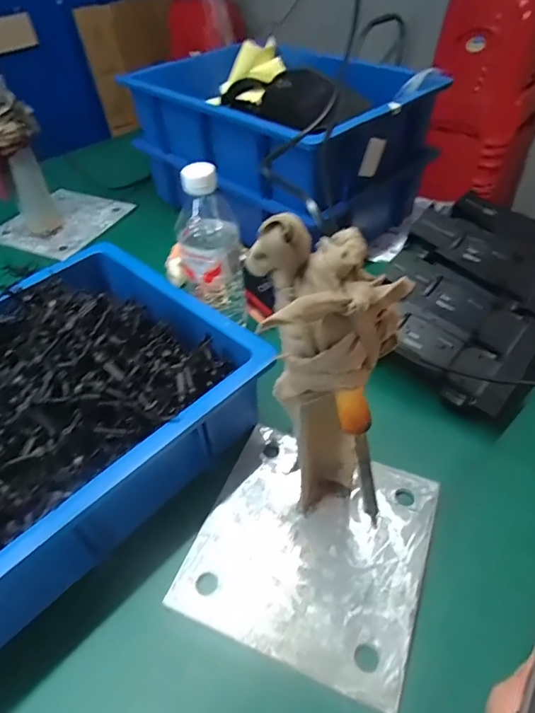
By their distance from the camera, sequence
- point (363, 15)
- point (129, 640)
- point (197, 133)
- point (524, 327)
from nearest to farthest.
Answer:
point (129, 640) → point (524, 327) → point (197, 133) → point (363, 15)

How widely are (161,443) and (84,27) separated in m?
2.57

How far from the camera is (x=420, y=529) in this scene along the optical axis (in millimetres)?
409

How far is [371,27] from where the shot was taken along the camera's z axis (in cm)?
199.9

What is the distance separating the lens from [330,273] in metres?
0.24

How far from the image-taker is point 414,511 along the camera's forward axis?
1.378ft

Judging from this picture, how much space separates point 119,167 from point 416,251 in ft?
2.32

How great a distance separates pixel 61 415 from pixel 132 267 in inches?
8.60

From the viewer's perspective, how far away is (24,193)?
73.7 centimetres

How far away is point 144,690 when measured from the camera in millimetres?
340

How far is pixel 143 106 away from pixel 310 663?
2.635 feet

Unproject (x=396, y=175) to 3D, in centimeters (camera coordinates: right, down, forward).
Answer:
(20.0, -28.2, 69.7)

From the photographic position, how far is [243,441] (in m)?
0.49

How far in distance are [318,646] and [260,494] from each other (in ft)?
0.45

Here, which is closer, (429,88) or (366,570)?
(366,570)

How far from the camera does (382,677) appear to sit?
33.6cm

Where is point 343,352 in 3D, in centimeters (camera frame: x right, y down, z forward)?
(4.4, -0.2, 26.2)

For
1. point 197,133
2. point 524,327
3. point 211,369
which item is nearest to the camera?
point 211,369

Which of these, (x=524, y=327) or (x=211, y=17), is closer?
(x=524, y=327)

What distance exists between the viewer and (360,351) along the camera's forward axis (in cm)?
26.6

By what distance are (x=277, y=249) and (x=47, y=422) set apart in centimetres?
26.1

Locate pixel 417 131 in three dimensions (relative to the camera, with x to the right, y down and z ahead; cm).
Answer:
(21.9, -32.8, 65.6)
